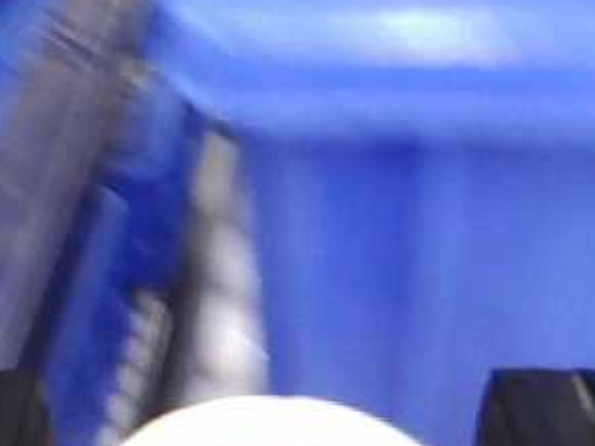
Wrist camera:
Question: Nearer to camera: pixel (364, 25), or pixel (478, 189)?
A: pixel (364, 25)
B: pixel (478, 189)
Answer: A

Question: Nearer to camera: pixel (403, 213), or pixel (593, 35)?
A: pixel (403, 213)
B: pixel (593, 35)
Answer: B

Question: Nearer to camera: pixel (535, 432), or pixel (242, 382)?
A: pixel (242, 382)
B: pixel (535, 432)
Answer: B

